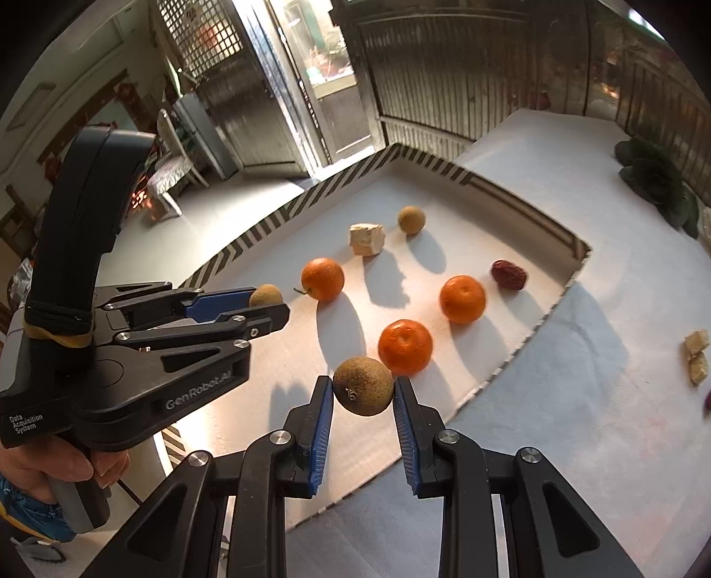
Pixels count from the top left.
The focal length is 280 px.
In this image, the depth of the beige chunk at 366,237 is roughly 205 millimeters.
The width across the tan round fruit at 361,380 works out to 26 millimeters.
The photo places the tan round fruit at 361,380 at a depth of 109 millimeters.
